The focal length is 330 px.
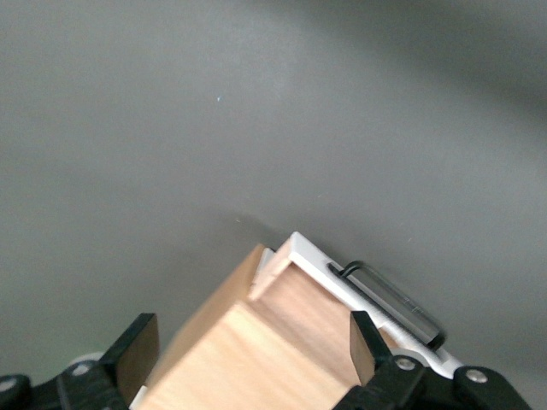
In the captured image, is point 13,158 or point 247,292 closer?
point 247,292

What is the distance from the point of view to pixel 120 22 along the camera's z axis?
0.52m

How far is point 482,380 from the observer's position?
0.308ft

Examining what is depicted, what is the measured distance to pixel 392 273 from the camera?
1.917 ft

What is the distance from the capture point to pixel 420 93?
0.51 meters

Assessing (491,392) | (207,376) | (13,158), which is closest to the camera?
(491,392)

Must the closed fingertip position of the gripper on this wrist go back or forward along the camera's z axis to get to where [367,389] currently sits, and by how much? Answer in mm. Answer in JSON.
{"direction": "back", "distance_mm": 77}

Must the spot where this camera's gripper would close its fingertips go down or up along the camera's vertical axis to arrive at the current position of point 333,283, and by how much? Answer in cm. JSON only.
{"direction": "down", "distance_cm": 2.5}

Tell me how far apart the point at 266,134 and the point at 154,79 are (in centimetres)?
20.4

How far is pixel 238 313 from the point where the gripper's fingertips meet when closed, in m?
0.23

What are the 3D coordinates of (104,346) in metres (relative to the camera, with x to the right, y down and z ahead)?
(-0.351, 0.282, 0.672)

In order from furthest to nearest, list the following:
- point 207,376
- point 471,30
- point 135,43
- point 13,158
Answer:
point 13,158
point 135,43
point 471,30
point 207,376

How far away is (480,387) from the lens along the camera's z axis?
0.302 feet

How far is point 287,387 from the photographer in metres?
0.41

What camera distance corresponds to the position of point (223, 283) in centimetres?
61.2

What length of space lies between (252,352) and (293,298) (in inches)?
3.91

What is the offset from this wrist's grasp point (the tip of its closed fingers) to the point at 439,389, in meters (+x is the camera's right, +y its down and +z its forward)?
(0.060, -0.007, -0.064)

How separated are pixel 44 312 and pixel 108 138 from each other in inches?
15.29

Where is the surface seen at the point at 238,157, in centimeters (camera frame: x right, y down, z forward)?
(-6.4, -8.6, 55.8)

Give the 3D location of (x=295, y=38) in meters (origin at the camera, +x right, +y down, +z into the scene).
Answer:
(0.029, -0.262, 0.506)

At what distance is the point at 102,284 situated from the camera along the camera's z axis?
2.094ft

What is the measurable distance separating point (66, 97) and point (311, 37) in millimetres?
420

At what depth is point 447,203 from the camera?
547mm

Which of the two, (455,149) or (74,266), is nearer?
(455,149)

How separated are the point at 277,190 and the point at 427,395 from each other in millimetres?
477

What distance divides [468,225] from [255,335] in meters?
0.40
